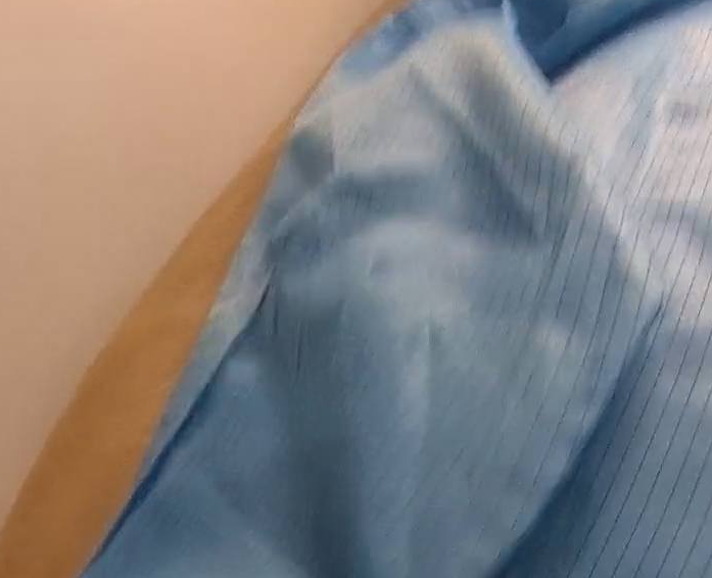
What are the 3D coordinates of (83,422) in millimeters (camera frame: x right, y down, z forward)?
(-148, 65, 311)

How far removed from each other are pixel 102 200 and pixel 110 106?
59mm

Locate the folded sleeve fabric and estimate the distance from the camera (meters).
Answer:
[559,427], 0.131 meters

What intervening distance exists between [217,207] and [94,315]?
0.099 metres

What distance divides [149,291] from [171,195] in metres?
0.061

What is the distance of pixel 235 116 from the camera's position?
400mm

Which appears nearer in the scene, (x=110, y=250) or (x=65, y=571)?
(x=65, y=571)

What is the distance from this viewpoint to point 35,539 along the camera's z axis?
273mm

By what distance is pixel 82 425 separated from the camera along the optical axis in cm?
30.9

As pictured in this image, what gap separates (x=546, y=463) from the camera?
0.419 feet

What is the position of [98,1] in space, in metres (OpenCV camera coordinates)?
(-0.154, -0.190, 0.340)

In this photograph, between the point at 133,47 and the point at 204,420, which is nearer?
the point at 204,420

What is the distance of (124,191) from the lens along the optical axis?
35.3 centimetres

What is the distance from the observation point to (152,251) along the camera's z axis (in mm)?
366

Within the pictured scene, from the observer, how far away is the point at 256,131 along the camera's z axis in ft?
1.347

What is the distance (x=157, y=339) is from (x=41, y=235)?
0.308ft

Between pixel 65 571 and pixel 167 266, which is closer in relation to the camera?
pixel 65 571

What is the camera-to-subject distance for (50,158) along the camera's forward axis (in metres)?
0.325
